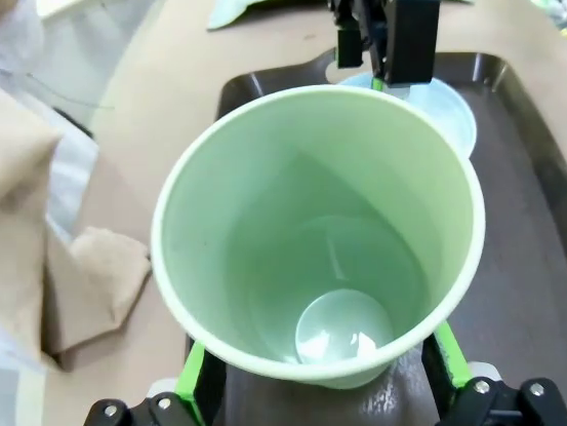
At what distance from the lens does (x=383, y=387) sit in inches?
8.07

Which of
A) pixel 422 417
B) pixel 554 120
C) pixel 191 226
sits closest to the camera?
pixel 191 226

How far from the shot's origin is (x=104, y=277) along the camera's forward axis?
28.3 centimetres

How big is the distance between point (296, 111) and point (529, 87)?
341 mm

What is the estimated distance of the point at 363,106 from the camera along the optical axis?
0.107 m

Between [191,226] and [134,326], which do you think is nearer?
[191,226]

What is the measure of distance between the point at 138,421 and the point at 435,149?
0.373 feet

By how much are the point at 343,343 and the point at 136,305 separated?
0.159m

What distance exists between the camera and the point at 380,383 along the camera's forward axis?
20.7 cm

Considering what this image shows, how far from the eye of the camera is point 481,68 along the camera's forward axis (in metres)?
0.318

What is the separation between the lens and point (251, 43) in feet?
1.397

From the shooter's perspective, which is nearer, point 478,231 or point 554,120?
point 478,231

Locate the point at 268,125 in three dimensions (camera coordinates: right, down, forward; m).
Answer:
(-0.005, -0.027, 0.116)

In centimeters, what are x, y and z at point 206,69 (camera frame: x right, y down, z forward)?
(-9.2, -16.9, 41.3)

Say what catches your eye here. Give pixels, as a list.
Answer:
- cup (316, 228)

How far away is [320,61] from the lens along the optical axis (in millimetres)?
338

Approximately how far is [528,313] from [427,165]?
17.8 centimetres

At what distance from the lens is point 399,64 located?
0.637ft
